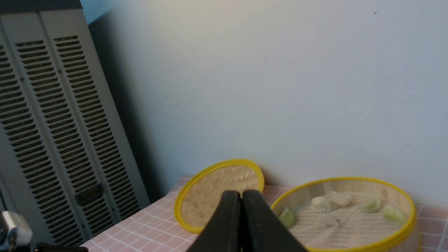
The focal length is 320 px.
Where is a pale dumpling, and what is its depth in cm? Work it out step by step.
Location: (322, 205)
Edges: (311, 204), (336, 204)
Size in pixels = 336 - 311 = 25 px
Actual size ≈ 5.3 cm
Distance from the camera = focal length · actual size / size in pixels = 320 · 5.3 / 25 = 67.8 cm
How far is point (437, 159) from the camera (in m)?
0.59
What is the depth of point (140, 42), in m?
1.10
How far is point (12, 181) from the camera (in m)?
0.98
